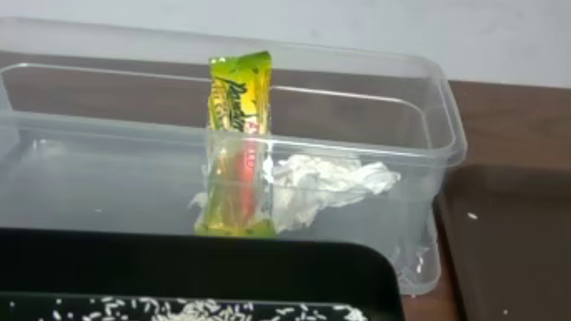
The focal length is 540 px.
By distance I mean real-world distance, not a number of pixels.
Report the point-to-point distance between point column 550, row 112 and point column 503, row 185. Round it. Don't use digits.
eighteen centimetres
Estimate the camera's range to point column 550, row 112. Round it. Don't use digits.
fifty-six centimetres
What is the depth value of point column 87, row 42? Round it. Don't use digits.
forty centimetres
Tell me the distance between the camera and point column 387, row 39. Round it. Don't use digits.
fifty-nine centimetres
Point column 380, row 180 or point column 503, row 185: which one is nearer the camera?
point column 380, row 180
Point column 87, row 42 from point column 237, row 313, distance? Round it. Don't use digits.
twenty-three centimetres
